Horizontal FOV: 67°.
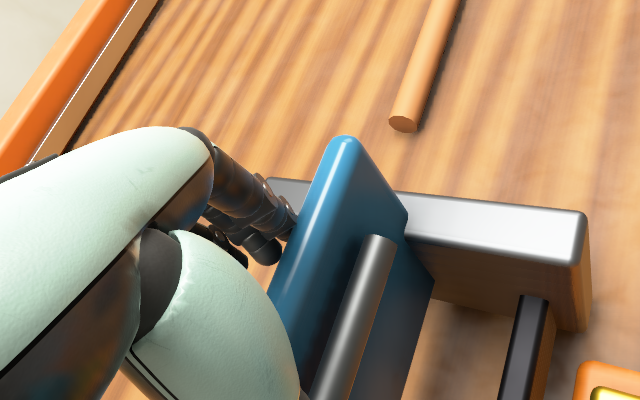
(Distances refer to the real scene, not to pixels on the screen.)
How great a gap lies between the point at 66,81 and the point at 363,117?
0.490 m

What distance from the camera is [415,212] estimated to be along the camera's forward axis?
26.8cm

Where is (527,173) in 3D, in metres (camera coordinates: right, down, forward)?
(0.163, -0.021, 0.379)

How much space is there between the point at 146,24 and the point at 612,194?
754 mm

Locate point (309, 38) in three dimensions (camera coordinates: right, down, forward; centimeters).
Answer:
(-1.3, -19.8, 59.4)

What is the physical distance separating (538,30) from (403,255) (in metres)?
0.297

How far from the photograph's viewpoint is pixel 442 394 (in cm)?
32.9

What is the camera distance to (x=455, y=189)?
401 mm

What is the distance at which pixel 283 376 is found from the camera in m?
0.099

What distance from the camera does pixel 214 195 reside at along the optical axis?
0.151 meters

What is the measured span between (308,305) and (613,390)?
15.0 cm

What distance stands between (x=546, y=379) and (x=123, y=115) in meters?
0.636

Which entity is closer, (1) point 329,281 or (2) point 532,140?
(1) point 329,281

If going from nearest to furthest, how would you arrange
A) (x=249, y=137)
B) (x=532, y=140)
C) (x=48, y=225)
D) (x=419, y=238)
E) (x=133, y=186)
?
(x=48, y=225) → (x=133, y=186) → (x=419, y=238) → (x=532, y=140) → (x=249, y=137)

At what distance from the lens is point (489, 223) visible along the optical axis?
245mm

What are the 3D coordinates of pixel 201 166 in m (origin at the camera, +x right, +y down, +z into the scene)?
(-0.029, -0.008, 0.119)

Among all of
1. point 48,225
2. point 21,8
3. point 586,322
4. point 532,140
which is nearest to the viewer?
point 48,225

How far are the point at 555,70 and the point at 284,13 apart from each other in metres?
0.368

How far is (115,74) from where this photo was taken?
784mm

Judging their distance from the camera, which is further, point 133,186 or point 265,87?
point 265,87

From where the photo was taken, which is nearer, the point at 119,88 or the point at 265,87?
the point at 265,87

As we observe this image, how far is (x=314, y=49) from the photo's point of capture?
579mm

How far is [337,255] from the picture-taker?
20.9 cm
